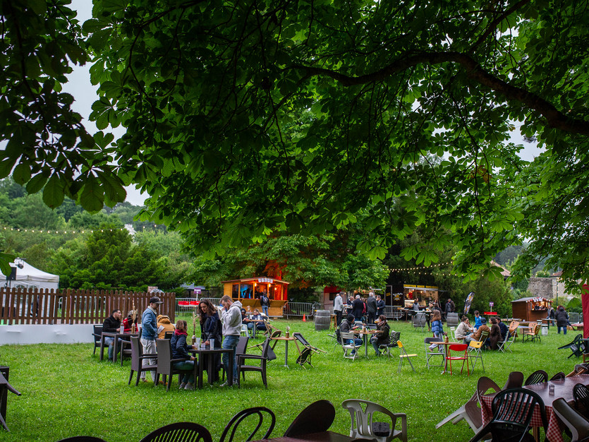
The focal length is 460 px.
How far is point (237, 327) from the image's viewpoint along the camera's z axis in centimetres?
1042

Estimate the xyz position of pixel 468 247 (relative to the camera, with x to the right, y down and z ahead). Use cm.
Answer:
(242, 37, 631)

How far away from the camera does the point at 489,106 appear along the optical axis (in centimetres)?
594

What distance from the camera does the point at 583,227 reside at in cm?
750

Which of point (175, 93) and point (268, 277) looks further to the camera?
point (268, 277)

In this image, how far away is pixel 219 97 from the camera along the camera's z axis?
165 inches

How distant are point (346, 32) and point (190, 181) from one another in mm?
2394

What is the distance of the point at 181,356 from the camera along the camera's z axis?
9.65 meters

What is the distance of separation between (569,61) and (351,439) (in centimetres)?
504

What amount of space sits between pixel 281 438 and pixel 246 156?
296 centimetres

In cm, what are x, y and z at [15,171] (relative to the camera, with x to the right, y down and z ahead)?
(-134, -24, 224)

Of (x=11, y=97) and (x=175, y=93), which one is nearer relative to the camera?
(x=11, y=97)

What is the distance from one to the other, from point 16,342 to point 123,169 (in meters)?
14.9

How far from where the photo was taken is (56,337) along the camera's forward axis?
16059 mm

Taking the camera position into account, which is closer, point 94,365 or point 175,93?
point 175,93

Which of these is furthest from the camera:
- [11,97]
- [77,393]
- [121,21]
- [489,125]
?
[77,393]

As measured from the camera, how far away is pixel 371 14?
5.94 m

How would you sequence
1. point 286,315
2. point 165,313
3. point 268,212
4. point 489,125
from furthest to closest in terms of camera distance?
point 286,315 → point 165,313 → point 489,125 → point 268,212

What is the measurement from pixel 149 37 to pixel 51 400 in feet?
23.3

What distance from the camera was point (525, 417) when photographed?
4925 mm

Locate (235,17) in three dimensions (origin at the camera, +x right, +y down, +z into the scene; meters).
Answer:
(-0.54, -1.87, 4.22)

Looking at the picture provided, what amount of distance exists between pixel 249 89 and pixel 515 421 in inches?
178

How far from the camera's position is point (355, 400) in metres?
5.56
